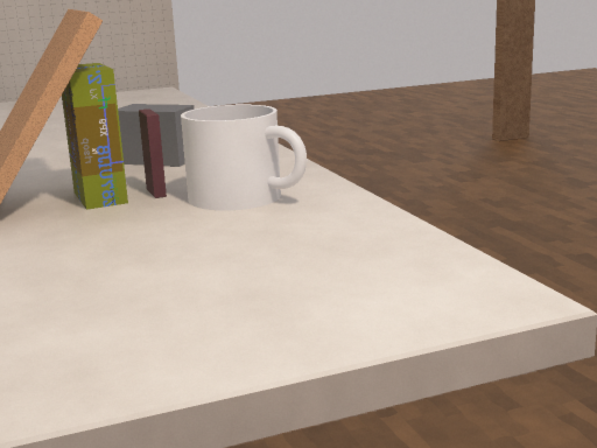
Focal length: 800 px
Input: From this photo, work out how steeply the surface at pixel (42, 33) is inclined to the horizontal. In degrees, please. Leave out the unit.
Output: 90
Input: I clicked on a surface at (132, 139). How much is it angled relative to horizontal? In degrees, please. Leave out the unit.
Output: 90
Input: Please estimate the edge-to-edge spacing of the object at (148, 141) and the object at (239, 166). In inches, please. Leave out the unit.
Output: 0.9
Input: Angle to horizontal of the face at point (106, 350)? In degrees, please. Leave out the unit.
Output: 0
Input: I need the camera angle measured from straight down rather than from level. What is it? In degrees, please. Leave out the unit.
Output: 72
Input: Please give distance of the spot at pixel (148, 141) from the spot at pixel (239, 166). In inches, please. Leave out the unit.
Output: 3.8
